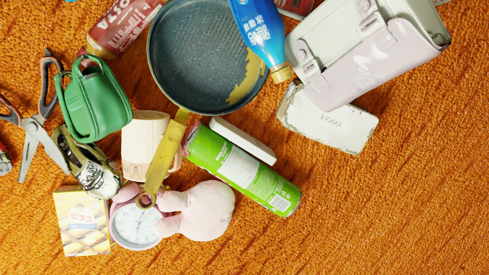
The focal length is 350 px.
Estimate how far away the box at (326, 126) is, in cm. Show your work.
Edges: (282, 99), (369, 138)
Actual size parallel to the image plane ≈ 17.2 cm
Size in the image = √((369 - 282)² + (138 - 99)²) = 95 px
Distance from the camera = focal length × actual size / size in the image = 350 × 17.2 / 95 = 63.4 cm
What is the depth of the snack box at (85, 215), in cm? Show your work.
Edges: (79, 184), (79, 256)
Actual size parallel to the image plane ≈ 13.5 cm
Size in the image = 256 - 184 = 72 px
Distance from the camera = focal length × actual size / size in the image = 350 × 13.5 / 72 = 65.6 cm
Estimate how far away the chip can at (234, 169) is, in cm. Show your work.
Edges: (185, 135), (296, 208)
Actual size parallel to the image plane ≈ 24.4 cm
Size in the image = √((296 - 185)² + (208 - 135)²) = 133 px
Distance from the camera = focal length × actual size / size in the image = 350 × 24.4 / 133 = 64.2 cm
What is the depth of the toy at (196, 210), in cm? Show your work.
Edges: (156, 202), (235, 202)
Actual size parallel to the image plane ≈ 14.5 cm
Size in the image = 235 - 156 = 79 px
Distance from the camera = focal length × actual size / size in the image = 350 × 14.5 / 79 = 64.2 cm
